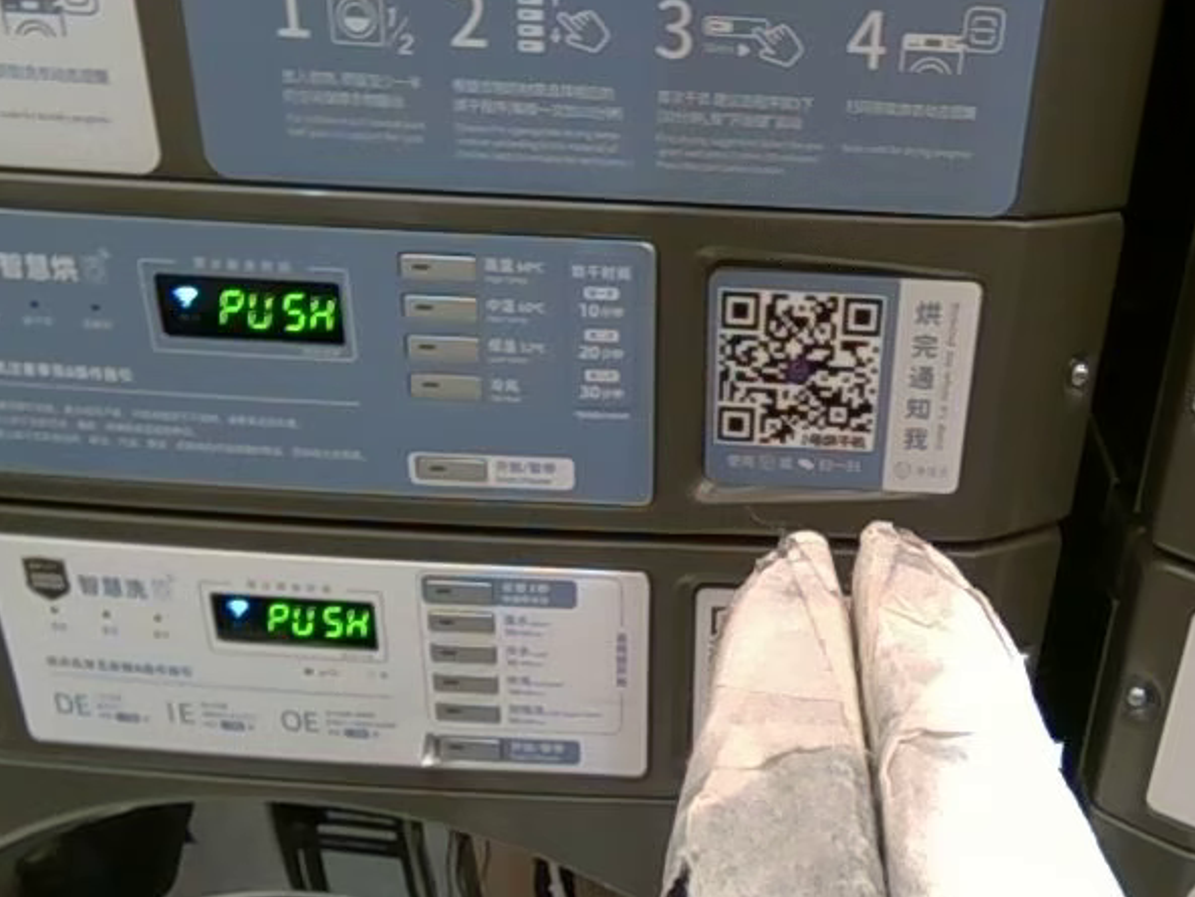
The QR code sticker at (801,337) less wide than 80 mm? Answer: Yes.
